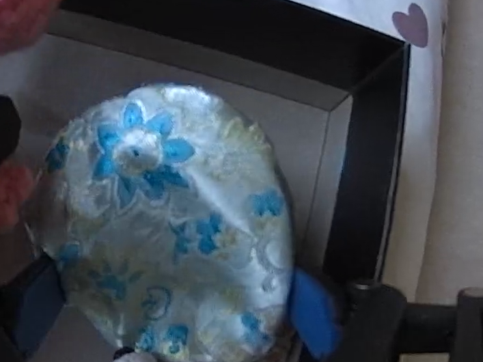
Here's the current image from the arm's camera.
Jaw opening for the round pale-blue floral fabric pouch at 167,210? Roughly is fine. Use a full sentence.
The physical width of the round pale-blue floral fabric pouch at 167,210 comes out to 3 inches.
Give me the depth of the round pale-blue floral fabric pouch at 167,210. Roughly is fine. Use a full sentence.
Seen from the camera, the round pale-blue floral fabric pouch at 167,210 lies at a depth of 5 inches.
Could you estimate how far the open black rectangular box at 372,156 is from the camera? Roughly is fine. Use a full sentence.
Along the camera's viewing axis, the open black rectangular box at 372,156 is 6 inches out.
